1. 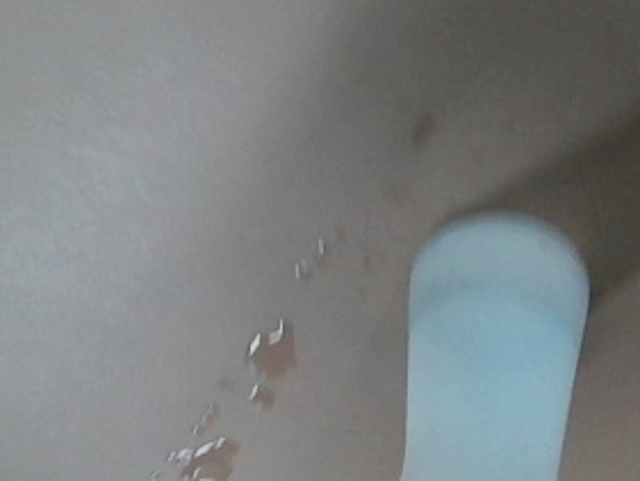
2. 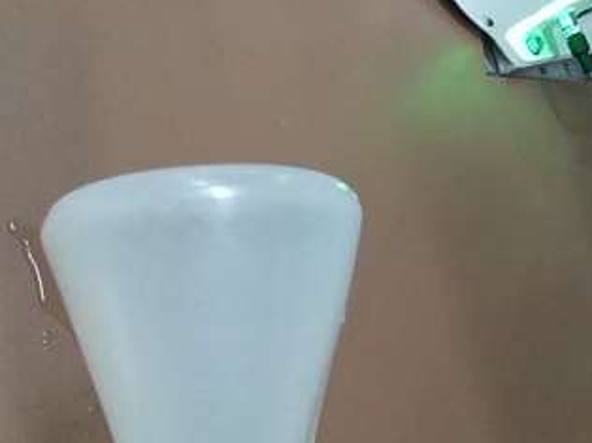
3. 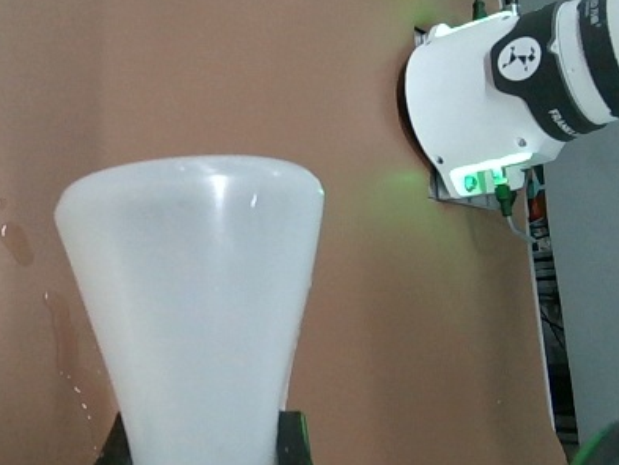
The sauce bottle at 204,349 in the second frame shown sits 4.9 inches from the camera.
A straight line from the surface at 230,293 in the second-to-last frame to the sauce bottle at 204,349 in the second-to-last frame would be 0.4 inches long.
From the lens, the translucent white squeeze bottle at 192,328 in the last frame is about 4.9 inches away.
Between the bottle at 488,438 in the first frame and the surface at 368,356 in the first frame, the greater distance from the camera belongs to the surface at 368,356 in the first frame.
